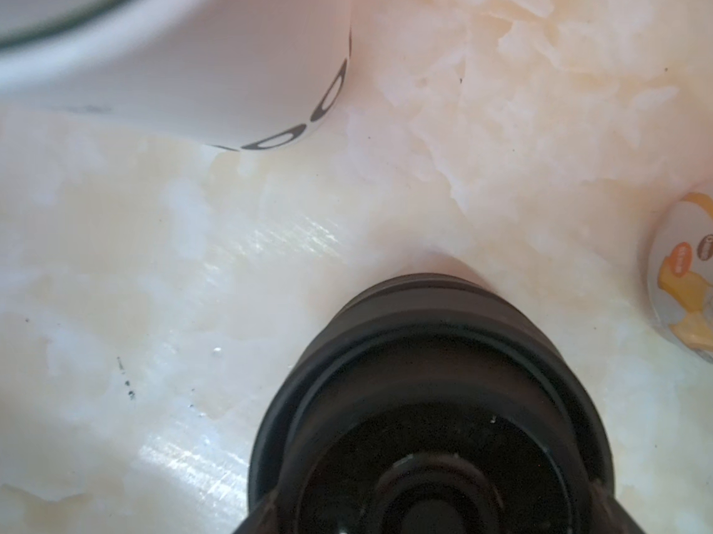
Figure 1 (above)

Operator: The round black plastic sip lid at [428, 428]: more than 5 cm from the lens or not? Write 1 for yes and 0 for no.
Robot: 1
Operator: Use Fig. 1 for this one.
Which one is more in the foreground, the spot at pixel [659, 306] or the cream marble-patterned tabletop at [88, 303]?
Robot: the spot at pixel [659, 306]
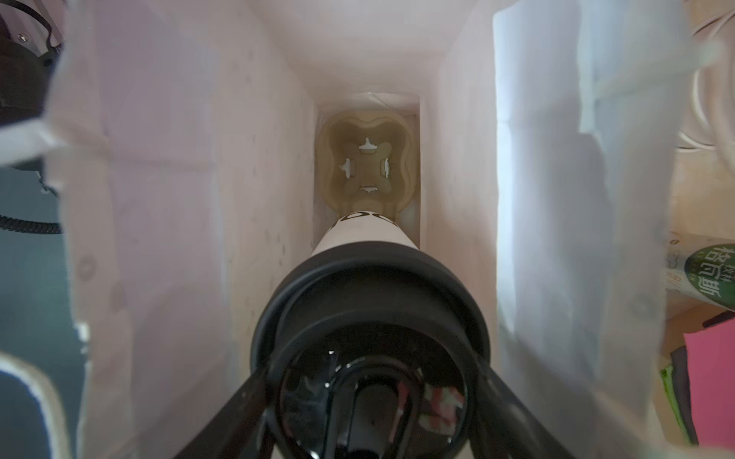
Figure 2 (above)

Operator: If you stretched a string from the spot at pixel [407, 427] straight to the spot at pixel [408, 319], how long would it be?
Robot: 3.1 cm
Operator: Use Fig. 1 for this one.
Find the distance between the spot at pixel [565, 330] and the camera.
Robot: 15.0 cm
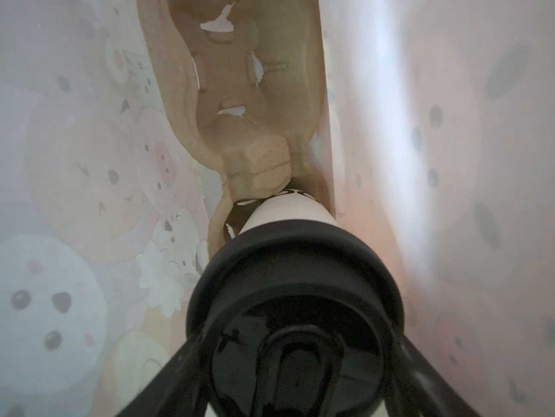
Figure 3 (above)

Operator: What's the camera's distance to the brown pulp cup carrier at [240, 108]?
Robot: 16.9 cm
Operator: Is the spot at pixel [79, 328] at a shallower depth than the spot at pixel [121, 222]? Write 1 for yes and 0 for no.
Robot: 1
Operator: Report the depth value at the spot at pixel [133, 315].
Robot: 12.1 cm
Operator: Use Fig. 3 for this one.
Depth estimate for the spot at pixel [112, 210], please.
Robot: 11.7 cm
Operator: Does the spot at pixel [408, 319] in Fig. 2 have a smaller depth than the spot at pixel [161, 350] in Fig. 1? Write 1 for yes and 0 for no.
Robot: 1
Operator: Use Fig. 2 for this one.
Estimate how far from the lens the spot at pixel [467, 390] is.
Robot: 7.6 cm
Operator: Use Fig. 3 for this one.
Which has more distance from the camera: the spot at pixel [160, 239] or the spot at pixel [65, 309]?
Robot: the spot at pixel [160, 239]
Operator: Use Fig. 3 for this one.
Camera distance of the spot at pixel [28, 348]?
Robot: 7.9 cm
